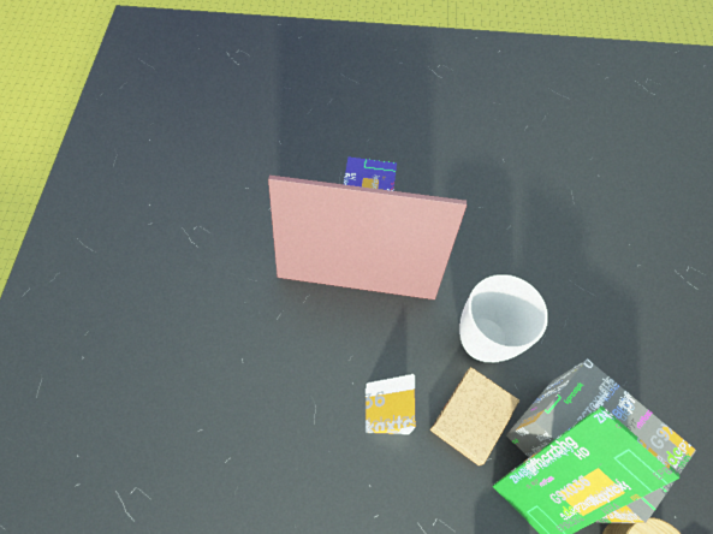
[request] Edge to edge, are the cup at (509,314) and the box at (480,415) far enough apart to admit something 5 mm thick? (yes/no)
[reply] yes
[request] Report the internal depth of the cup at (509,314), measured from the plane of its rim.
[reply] ~84 mm
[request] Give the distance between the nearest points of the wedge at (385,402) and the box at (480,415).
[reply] ~21 mm
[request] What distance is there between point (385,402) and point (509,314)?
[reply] ~153 mm
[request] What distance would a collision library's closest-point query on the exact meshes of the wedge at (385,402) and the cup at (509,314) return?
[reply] ~60 mm
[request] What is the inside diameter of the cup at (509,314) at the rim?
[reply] ~66 mm
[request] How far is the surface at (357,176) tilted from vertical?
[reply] ~90 degrees
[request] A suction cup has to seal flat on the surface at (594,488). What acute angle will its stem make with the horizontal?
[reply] ~26 degrees
